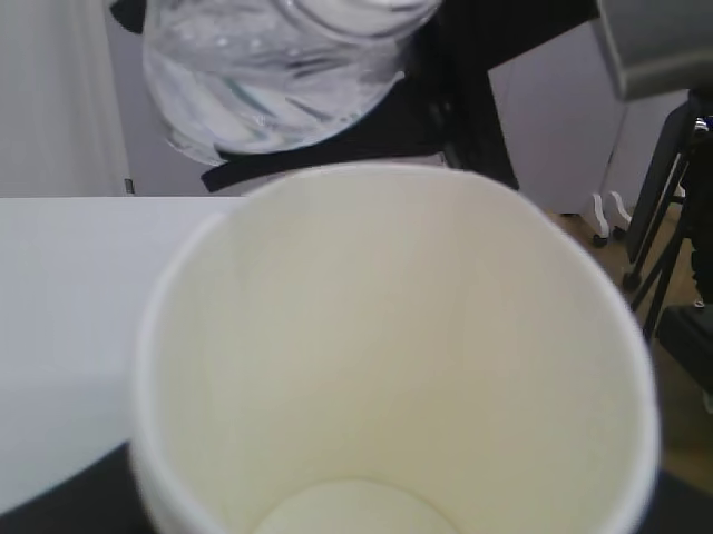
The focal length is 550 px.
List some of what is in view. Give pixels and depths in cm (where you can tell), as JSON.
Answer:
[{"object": "bottle", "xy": [280, 77]}, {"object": "cup", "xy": [390, 355], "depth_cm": 12.0}]

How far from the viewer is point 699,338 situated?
318mm

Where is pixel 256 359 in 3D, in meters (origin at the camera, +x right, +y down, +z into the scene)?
(-0.019, 0.022, 0.107)

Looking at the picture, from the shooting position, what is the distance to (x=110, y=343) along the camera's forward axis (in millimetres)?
338

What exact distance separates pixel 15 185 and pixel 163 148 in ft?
1.52

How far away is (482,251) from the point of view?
4.03 inches

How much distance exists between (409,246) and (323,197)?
0.02 m

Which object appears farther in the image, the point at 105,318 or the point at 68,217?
the point at 68,217

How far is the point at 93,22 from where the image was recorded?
1.24m

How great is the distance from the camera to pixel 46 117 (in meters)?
1.11

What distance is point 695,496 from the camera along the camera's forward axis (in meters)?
0.07

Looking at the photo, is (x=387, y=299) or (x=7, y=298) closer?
(x=387, y=299)

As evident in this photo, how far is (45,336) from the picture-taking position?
0.34 m

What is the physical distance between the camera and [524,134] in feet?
5.74

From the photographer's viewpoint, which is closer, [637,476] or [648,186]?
[637,476]

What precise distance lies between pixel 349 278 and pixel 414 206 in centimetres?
2.0

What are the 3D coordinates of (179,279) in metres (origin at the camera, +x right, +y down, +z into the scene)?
(-0.026, 0.005, 0.082)

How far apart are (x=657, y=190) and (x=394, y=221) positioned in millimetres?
1163
